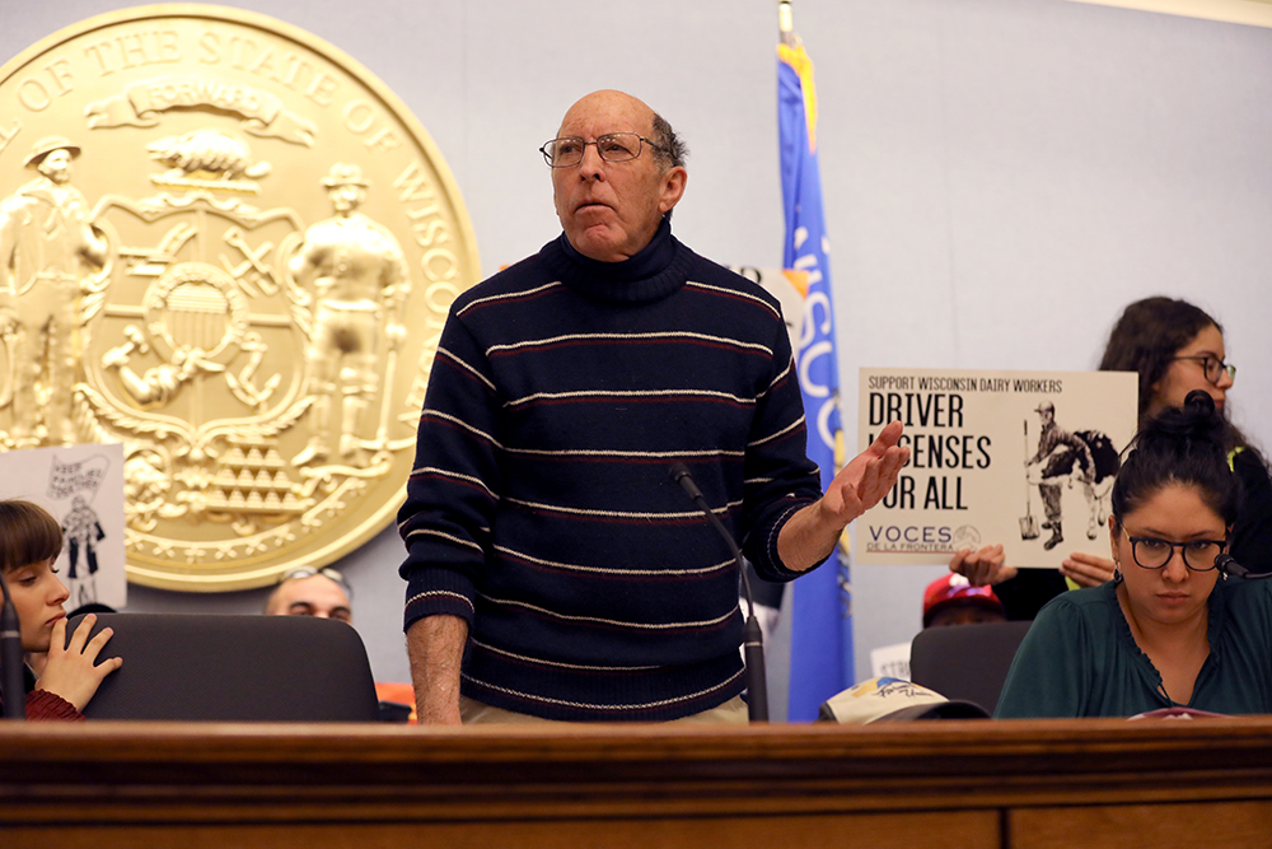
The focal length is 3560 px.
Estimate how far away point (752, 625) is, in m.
4.48
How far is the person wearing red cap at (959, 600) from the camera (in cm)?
606.9
